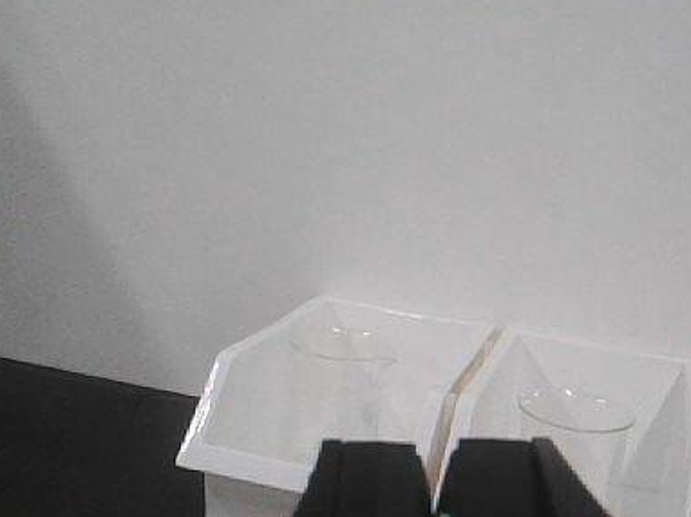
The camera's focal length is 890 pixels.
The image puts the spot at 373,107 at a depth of 28.5 in.
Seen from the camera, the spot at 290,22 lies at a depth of 28.9 in.
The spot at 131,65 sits 31.0 in from the camera.
